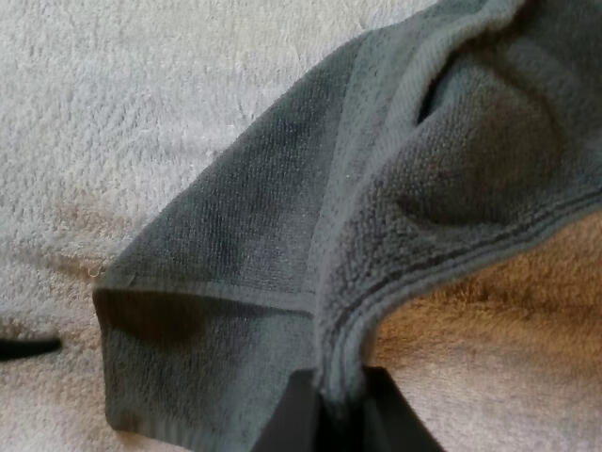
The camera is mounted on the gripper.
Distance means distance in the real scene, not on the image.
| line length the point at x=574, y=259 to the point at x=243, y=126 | 0.177 metres |
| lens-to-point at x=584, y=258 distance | 0.266 metres |
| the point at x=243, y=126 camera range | 0.306 metres |
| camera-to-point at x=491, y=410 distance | 0.281 metres |
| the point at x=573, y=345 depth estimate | 0.270 metres |
